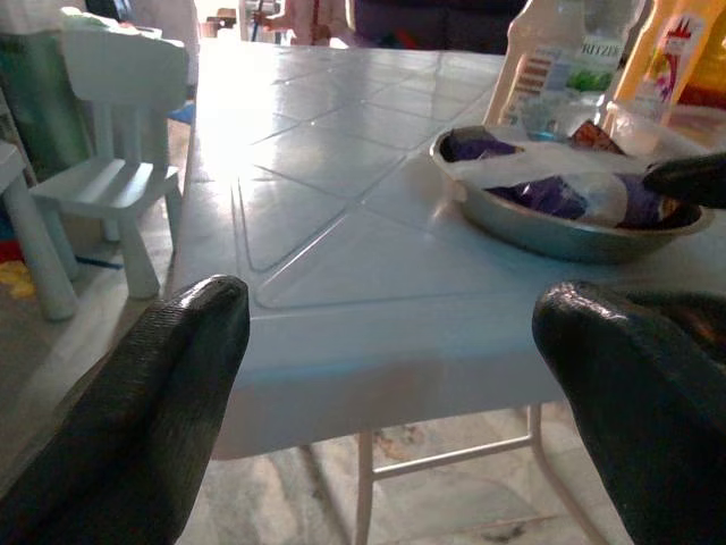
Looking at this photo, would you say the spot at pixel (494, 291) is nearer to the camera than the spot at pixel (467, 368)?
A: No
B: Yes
A

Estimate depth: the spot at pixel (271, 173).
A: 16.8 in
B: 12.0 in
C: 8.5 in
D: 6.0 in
B

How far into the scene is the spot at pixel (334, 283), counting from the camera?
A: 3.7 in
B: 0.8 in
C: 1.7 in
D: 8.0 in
D

